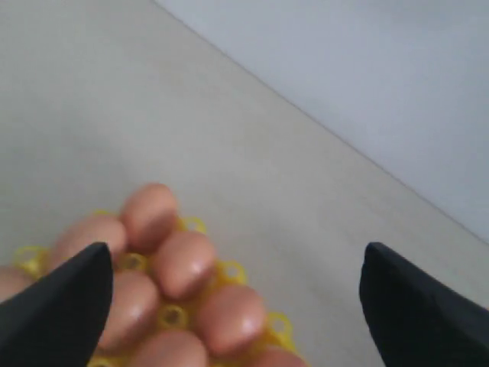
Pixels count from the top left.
[request] Using pixel coordinates with the origin at the top-left corner, does the brown egg at pixel <231, 317> have a larger x value than the front-row egg at pixel <105, 228>?
[reply] yes
[request] If the column index for the front-row egg at pixel <105, 228> were accidentally copied from the brown egg at pixel <231, 317>, would it be too small or too large, with columns numbered left to right?
[reply] too large
[request] If the photo were read like a map with north at the top, which of the front-row egg at pixel <105, 228> or the brown egg at pixel <231, 317> would be further south?
[reply] the brown egg
